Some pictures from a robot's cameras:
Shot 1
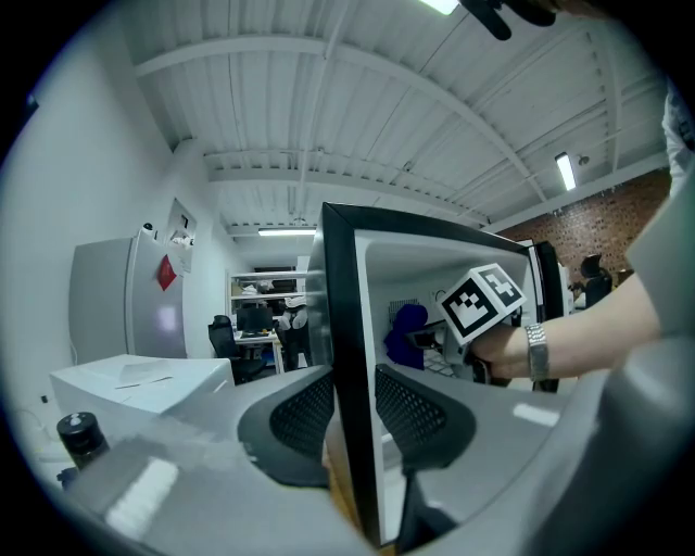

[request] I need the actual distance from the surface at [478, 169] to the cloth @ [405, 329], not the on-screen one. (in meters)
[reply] 2.95 m
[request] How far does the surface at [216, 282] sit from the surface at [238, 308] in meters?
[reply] 0.72 m
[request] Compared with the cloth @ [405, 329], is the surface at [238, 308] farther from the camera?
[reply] yes
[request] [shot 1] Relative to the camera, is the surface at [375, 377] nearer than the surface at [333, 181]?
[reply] yes
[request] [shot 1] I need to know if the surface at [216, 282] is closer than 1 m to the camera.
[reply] no
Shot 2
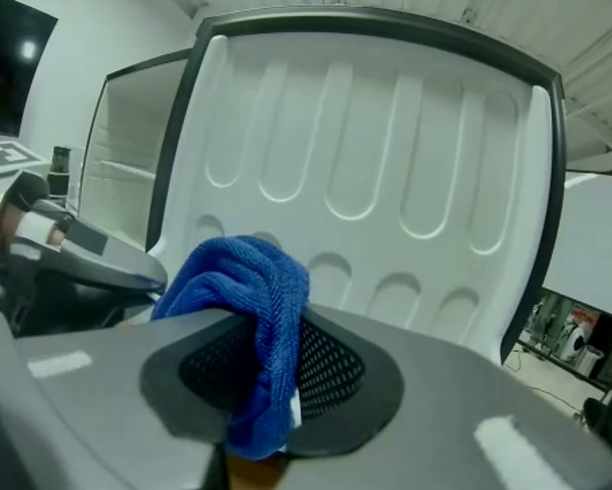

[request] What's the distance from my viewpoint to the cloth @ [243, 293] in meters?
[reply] 0.09 m
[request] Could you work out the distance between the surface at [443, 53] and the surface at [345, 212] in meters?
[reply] 0.17 m
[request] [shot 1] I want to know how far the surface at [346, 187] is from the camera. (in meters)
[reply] 2.09 m
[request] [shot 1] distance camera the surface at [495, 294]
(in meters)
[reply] 0.14 m
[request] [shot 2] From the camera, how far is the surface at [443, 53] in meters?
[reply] 0.11 m
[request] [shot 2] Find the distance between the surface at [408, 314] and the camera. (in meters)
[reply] 0.17 m
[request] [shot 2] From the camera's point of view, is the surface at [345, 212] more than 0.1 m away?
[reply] yes
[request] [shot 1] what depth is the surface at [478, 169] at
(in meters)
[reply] 1.83 m
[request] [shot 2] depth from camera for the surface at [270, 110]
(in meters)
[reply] 0.15 m
